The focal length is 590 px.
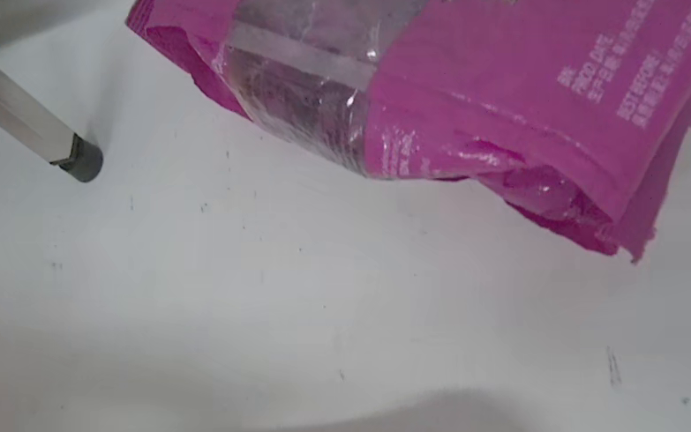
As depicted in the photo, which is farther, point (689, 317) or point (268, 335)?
point (268, 335)

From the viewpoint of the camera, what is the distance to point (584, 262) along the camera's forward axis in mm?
184

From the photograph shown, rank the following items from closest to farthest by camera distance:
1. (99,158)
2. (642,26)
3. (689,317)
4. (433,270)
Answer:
(642,26), (689,317), (433,270), (99,158)

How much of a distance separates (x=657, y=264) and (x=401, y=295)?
0.250ft

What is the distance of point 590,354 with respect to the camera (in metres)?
0.175

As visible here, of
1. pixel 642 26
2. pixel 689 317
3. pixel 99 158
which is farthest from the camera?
pixel 99 158

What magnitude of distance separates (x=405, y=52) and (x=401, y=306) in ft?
0.248

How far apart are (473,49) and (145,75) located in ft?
0.525

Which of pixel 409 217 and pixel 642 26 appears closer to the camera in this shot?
pixel 642 26

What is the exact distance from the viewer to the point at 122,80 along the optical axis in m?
0.268

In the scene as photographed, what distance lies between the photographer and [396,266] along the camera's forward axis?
20.2 cm

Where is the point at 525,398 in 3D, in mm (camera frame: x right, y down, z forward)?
(55, 53, 176)

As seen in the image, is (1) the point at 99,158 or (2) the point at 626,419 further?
(1) the point at 99,158

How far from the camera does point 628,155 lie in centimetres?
14.2

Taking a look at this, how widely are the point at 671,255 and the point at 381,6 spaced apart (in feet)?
0.347

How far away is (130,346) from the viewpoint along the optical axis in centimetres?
22.6

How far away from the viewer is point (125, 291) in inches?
9.22

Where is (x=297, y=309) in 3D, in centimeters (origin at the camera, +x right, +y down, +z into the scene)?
(-1.7, 3.2, 20.8)

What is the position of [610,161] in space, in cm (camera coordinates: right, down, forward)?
(6.0, -1.0, 14.1)

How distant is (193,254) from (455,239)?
0.328 feet

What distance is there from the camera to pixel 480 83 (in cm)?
15.2

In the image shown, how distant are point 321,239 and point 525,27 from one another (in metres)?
0.093

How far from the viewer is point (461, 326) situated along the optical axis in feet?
0.620
